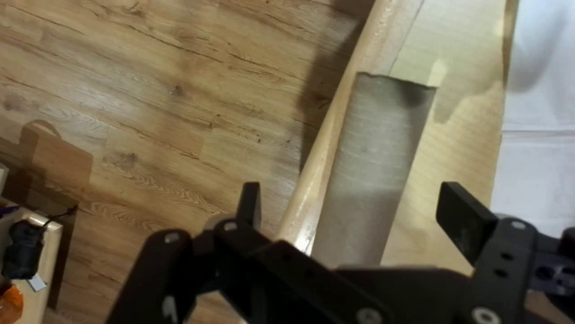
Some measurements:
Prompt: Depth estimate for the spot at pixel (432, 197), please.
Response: Roughly 213 mm from the viewpoint.

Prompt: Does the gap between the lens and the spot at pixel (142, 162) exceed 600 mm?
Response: yes

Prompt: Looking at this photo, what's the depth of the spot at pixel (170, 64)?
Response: It's roughly 1034 mm from the lens.

